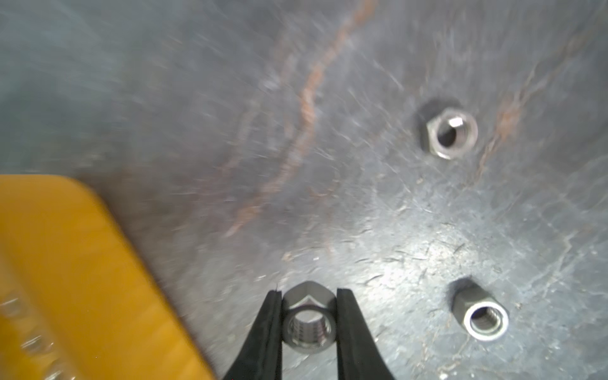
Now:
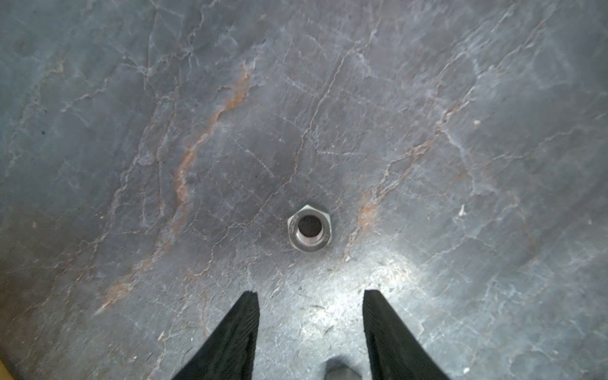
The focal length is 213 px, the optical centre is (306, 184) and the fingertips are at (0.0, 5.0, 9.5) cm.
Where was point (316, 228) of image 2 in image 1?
[450, 139]
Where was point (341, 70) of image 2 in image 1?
out of view
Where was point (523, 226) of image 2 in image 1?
out of view
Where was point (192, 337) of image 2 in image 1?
[316, 256]
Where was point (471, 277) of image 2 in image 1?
out of view
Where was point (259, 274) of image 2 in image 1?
[386, 192]
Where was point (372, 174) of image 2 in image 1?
[514, 77]
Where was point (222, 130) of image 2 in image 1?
[349, 46]
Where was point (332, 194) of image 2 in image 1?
[468, 102]
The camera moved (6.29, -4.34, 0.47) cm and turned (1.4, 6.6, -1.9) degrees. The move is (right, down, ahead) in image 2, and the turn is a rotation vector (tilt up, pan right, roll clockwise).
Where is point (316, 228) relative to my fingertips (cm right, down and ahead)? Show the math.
Same point in image 1: (450, 139)
Lens distortion: small
Without the rotation = (450, 139) rotated by (-1.4, -6.6, 1.9) degrees = (417, 151)
Parallax in x = 417 - 316 = 101 px
Pixels from centre = 417 - 306 = 111 px
Depth = (focal length * move right - pixels from centre * move ahead) / parallax = (213 * 6.29 - 111 * 0.47) / 101 = (1339.77 - 52.17) / 101 = 1287.6 / 101 = 12.7 cm
Right of the camera = (x - centre x) * depth / focal length = (316 - 306) * 12.7 / 213 = 0.6 cm
Down from the camera = (y - centre y) * depth / focal length = (228 - 184) * 12.7 / 213 = 2.6 cm
Offset = (right, down, depth) - fingertips = (0.6, 2.6, 12.7) - (0.0, 5.0, 9.5) = (0.6, -2.4, 3.2) cm
Would the fingertips close on that exact spot? no
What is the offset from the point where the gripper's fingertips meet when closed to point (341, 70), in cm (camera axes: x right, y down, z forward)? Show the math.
Same point in image 1: out of view, so can't triangulate
Depth: about 11.9 cm
Right of the camera: about 2.0 cm
Down from the camera: about -6.0 cm
Offset = (right, down, depth) - fingertips = (2.0, -6.0, 11.9) - (0.0, 5.0, 9.5) = (2.0, -11.0, 2.4) cm
Would the fingertips close on that exact spot? no
